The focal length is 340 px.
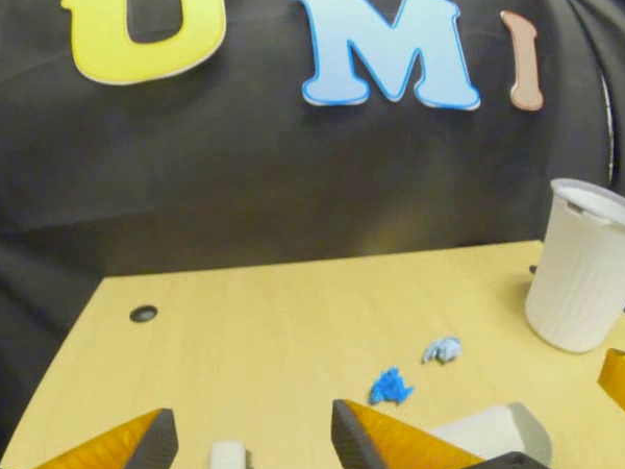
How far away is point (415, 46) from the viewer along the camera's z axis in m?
0.545

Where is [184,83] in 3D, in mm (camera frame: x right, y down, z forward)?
(-213, -315, 507)

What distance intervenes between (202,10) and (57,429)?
2.660 feet

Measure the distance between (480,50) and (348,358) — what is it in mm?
785

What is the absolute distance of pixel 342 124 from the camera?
1.967 feet

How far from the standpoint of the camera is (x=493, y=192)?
0.730 metres

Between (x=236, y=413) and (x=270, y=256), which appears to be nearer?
(x=236, y=413)

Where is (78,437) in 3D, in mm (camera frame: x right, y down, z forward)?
(-290, 301, 269)

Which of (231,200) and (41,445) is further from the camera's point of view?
(231,200)

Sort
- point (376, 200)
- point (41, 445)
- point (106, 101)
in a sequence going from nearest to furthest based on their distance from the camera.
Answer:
1. point (41, 445)
2. point (106, 101)
3. point (376, 200)

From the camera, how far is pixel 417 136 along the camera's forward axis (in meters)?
0.637

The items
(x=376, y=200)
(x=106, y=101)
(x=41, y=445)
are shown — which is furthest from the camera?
(x=376, y=200)

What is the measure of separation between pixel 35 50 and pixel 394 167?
2.615 feet

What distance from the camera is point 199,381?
0.412 meters

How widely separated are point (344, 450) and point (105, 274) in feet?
2.245

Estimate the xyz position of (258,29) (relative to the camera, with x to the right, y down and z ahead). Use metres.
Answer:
(-0.074, -0.434, 0.499)

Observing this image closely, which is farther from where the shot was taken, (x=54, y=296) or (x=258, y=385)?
(x=54, y=296)

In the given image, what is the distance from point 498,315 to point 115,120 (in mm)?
833

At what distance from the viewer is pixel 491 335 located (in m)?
0.502

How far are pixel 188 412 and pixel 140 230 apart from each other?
0.411m

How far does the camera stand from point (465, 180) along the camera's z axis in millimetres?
701

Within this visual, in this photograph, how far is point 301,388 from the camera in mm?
421

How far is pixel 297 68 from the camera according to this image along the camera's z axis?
541mm
